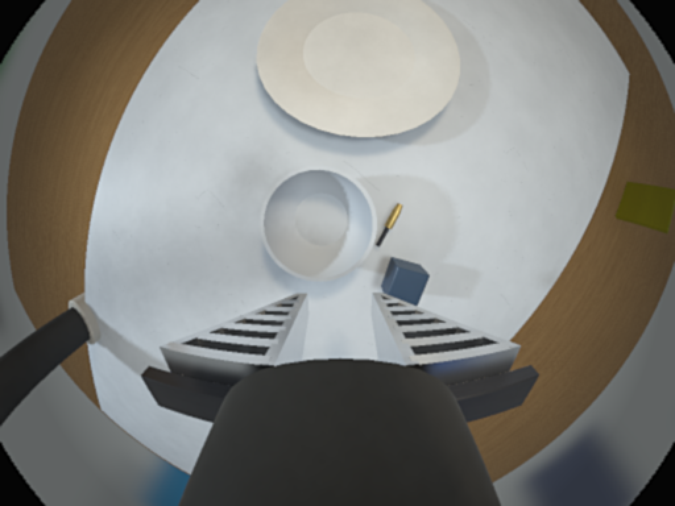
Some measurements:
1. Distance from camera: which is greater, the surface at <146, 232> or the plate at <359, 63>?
The surface at <146, 232> lies farther out.
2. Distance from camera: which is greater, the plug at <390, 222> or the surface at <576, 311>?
The surface at <576, 311> lies farther out.
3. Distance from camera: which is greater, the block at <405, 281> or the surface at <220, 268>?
The surface at <220, 268> lies farther out.
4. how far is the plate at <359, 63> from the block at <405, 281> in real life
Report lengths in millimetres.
Looks like 184 millimetres.
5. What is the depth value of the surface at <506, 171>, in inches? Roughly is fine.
The surface at <506, 171> sits about 7 inches away.
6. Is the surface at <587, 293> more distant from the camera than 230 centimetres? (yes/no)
No
